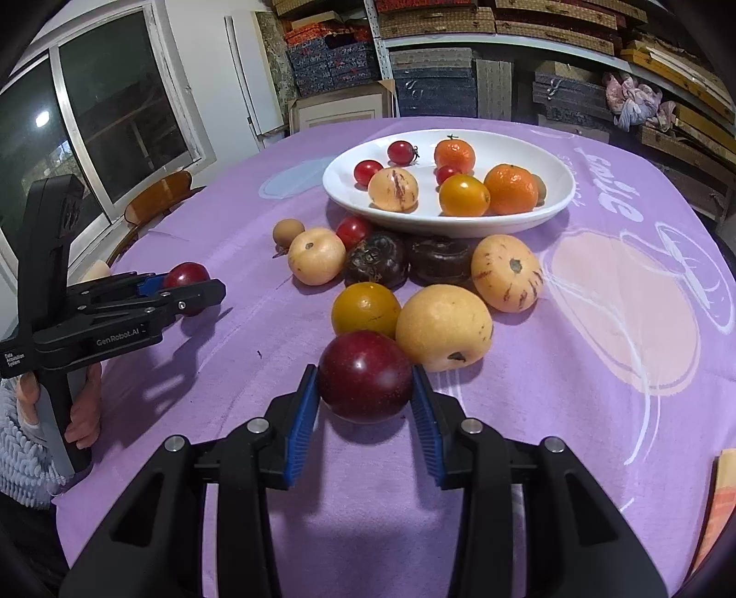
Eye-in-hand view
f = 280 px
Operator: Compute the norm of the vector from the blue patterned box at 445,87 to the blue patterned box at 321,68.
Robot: 74 centimeters
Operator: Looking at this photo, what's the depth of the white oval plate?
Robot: 30 centimeters
